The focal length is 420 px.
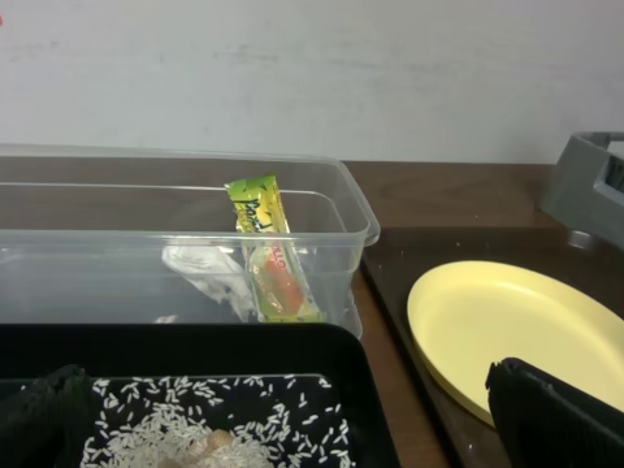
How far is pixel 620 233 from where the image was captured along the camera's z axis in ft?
1.576

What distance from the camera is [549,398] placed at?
2.96 inches

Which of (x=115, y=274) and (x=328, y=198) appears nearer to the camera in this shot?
(x=115, y=274)

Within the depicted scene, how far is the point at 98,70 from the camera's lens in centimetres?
50.1

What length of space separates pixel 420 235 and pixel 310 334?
22.9cm

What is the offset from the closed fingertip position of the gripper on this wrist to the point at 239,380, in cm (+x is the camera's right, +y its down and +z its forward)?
(-4.3, 6.5, 18.8)

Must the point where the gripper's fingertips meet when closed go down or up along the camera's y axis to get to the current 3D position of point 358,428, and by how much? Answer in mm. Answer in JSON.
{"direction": "down", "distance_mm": 84}

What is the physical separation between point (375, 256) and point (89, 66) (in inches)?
16.11

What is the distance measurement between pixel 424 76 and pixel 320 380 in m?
0.469

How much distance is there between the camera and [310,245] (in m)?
0.264

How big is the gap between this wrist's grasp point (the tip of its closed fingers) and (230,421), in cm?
18.6

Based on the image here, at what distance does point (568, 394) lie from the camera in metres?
0.075

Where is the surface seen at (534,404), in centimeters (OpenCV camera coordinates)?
(4.0, 3.1, 7.7)

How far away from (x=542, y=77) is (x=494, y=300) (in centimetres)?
42.3

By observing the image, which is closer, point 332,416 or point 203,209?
point 332,416

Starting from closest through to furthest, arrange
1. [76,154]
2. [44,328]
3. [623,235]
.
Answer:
[44,328] < [76,154] < [623,235]

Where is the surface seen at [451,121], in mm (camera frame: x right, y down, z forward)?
(208, -169, 645)

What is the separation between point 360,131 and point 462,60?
16.8cm

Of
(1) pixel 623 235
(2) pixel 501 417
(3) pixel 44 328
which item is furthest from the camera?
(1) pixel 623 235

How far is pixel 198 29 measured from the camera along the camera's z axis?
0.503 meters

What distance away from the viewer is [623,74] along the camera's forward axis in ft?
2.187

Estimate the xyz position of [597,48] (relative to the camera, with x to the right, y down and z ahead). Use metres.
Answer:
(0.415, -0.270, 0.635)

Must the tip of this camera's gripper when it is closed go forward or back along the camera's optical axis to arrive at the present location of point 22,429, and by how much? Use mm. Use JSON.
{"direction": "back", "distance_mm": 23}

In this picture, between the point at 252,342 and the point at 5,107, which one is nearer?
the point at 252,342

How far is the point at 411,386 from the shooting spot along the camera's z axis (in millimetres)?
301

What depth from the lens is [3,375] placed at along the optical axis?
25.4 centimetres

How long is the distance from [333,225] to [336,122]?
0.968 feet
